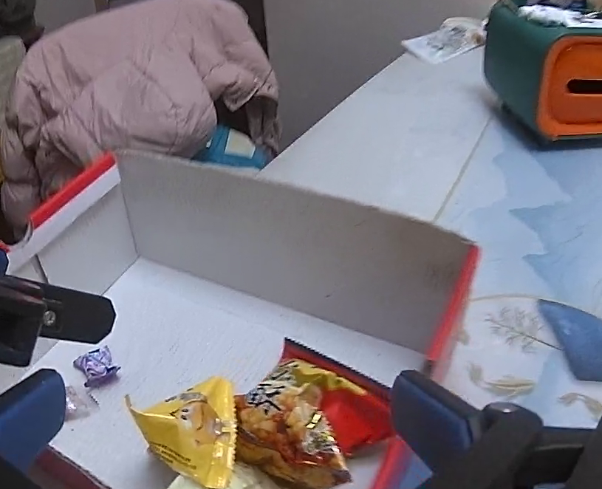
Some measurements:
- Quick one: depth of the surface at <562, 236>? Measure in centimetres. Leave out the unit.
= 47
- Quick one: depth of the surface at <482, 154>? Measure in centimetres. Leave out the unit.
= 58
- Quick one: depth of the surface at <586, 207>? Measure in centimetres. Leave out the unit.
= 51
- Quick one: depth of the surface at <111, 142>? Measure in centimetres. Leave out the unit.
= 91
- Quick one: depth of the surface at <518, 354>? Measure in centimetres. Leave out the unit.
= 38
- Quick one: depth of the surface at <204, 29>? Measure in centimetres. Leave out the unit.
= 103
